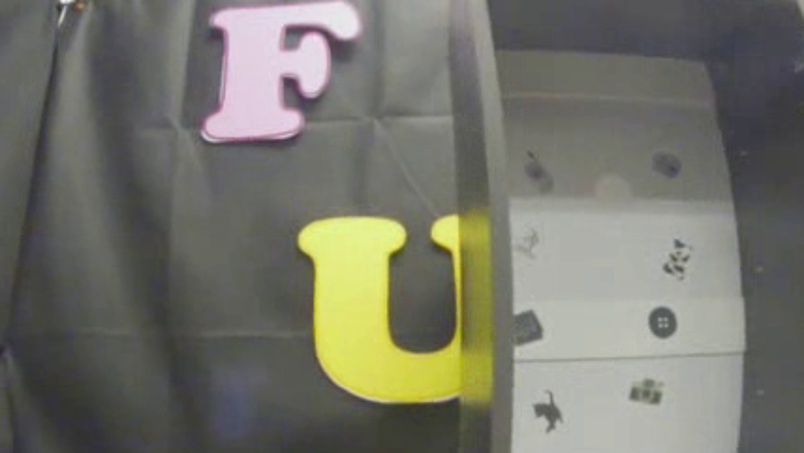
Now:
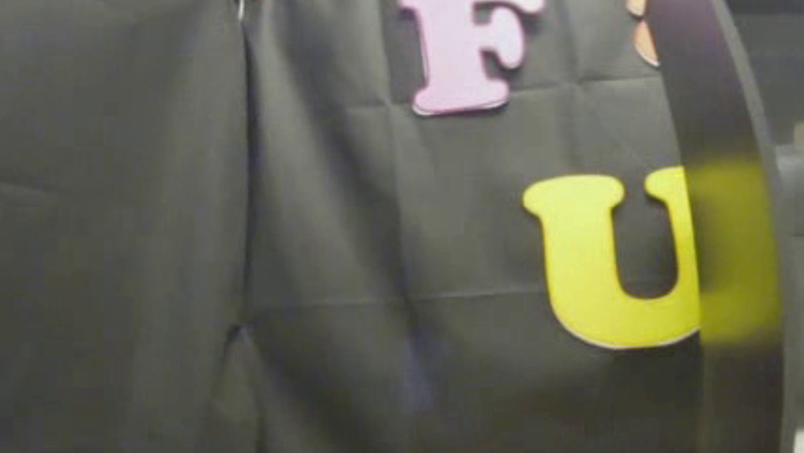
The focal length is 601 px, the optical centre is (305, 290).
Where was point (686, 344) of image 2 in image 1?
[452, 403]
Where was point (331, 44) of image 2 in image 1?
[136, 61]
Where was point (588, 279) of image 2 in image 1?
[357, 326]
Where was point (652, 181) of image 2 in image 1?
[438, 227]
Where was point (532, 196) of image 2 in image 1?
[308, 235]
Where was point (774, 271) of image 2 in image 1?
[498, 347]
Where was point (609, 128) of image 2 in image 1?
[402, 168]
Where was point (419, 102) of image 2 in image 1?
[209, 128]
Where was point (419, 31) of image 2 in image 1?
[224, 52]
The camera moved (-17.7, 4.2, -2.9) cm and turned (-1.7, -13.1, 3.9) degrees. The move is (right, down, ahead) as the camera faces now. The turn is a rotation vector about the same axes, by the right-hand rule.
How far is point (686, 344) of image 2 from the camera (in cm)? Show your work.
In image 1: (452, 403)
Lens distortion: too large to triangulate
Depth by eye ≈ 84.2 cm
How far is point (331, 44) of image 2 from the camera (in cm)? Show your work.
In image 1: (136, 61)
Lens distortion: too large to triangulate
Depth by eye ≈ 116.5 cm
